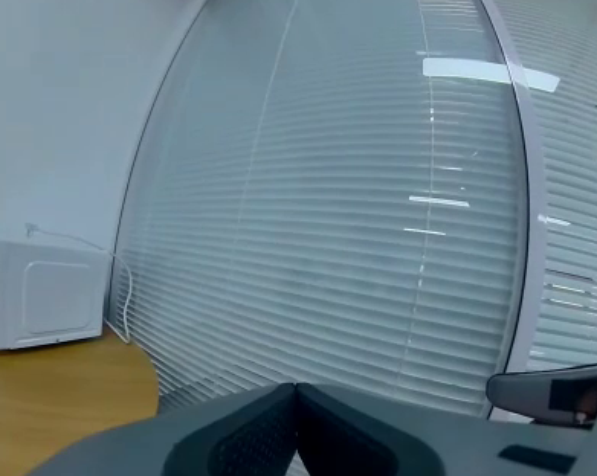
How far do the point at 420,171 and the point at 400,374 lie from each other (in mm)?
328

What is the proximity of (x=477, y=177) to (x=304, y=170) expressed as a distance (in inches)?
11.84

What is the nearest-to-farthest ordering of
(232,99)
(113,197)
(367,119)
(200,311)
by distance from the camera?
(367,119) < (200,311) < (232,99) < (113,197)

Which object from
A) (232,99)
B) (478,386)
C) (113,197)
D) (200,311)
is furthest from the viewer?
(113,197)

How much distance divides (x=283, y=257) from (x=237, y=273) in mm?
109

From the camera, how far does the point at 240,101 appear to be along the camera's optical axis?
56.4 cm

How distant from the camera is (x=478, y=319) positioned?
272 mm

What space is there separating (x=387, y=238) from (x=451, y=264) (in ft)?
0.349

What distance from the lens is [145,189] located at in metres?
0.670

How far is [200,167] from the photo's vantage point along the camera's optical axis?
0.570 meters

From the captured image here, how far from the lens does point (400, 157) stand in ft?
1.221

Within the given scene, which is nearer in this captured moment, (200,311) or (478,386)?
(478,386)

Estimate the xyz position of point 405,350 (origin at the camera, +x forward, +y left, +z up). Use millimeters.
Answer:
(306, -165, -168)

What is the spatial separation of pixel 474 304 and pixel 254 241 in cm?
39.8

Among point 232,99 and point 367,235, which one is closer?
point 367,235

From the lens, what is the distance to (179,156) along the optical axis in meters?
0.623

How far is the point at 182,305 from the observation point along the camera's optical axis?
506 millimetres

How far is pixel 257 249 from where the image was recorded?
0.449m

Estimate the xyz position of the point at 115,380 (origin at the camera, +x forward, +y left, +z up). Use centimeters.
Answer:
(33.0, 36.8, -27.1)

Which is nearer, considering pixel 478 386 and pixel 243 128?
pixel 478 386

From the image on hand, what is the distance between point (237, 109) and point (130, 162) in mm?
505

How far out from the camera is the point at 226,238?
0.486 meters

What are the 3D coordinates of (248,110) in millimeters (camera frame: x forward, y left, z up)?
(543, 123, 320)
